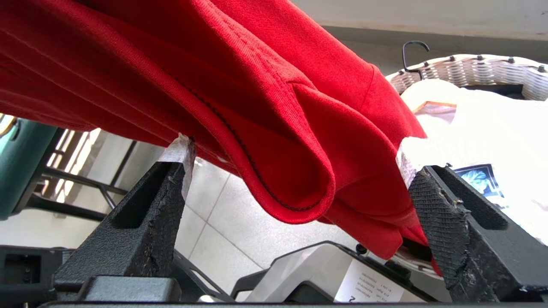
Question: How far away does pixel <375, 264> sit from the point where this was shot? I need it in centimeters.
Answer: 56

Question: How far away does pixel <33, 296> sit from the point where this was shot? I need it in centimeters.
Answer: 38

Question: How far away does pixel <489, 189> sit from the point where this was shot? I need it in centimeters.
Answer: 39

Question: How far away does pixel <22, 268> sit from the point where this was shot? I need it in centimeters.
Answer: 39

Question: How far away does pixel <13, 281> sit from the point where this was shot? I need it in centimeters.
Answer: 37

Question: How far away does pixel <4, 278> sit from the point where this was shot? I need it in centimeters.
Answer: 37

